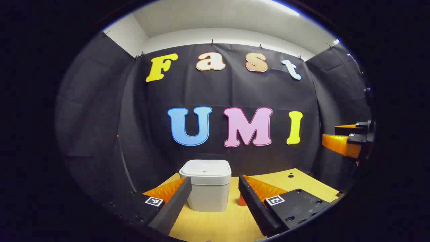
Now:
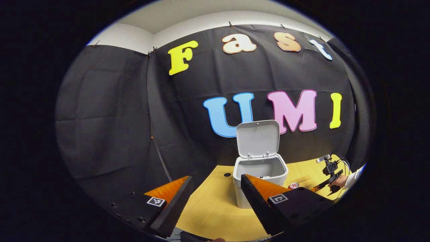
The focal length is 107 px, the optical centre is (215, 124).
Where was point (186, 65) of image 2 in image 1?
[162, 75]
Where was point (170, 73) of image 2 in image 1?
[147, 80]
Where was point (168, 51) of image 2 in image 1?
[152, 59]
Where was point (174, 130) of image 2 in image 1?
[138, 133]
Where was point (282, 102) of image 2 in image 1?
[237, 117]
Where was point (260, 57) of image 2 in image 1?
[225, 76]
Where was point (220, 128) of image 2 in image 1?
[179, 136]
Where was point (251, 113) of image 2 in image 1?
[208, 125]
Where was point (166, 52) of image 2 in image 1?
[150, 59]
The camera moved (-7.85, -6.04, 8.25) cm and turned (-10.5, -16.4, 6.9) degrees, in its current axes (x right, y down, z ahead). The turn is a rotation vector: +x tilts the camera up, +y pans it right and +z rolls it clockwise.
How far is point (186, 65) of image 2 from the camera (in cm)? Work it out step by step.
In image 1: (162, 75)
Lens distortion: too large to triangulate
Depth by eye ≈ 67.3 cm
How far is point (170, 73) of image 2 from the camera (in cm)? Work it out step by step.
In image 1: (147, 80)
Lens distortion: too large to triangulate
Depth by eye ≈ 71.4 cm
